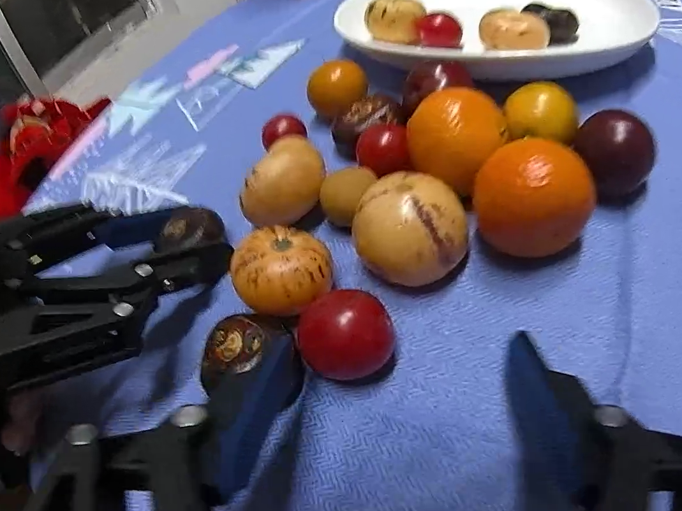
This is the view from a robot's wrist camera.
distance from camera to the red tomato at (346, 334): 0.120 m
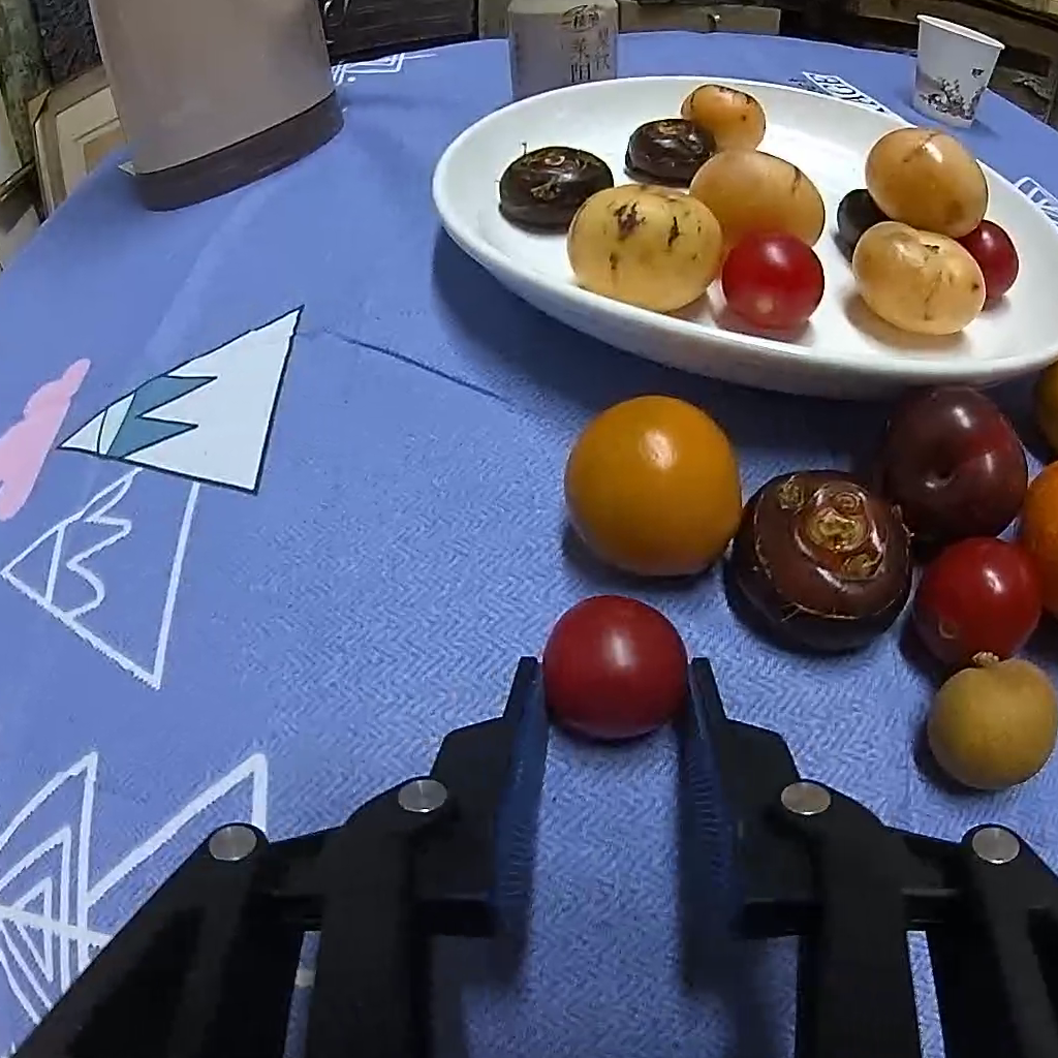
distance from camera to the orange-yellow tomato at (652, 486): 0.125 m
